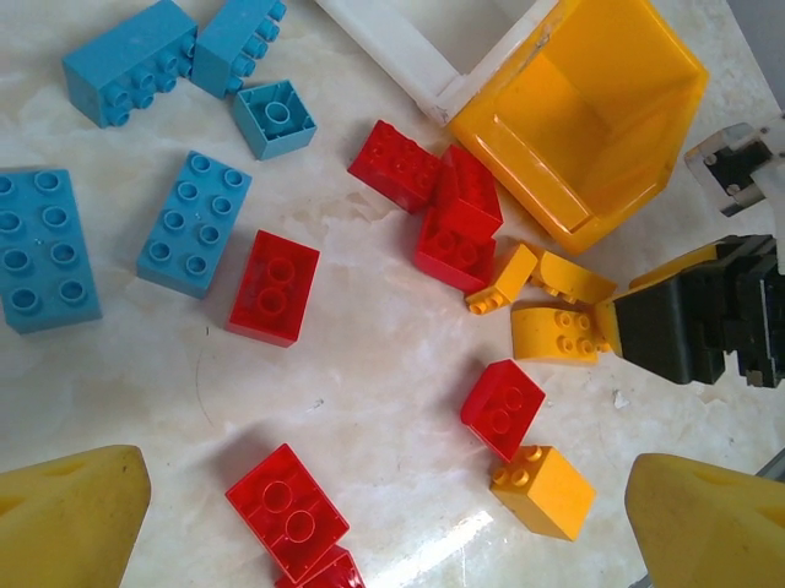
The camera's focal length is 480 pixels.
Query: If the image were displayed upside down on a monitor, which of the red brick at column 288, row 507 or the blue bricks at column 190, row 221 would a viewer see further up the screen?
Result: The red brick
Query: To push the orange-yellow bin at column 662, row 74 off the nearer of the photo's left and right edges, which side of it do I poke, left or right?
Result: Left
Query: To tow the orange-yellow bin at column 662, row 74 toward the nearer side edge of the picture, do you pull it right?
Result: Yes
